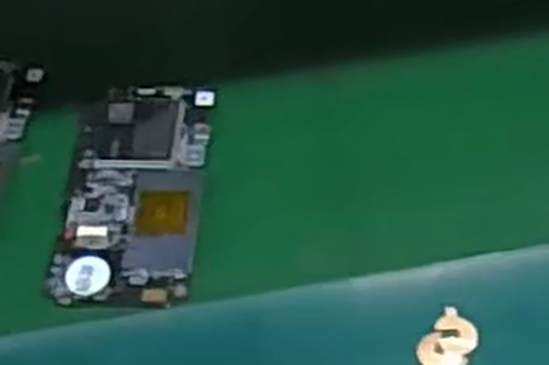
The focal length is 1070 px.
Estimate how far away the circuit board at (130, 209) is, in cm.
51.6
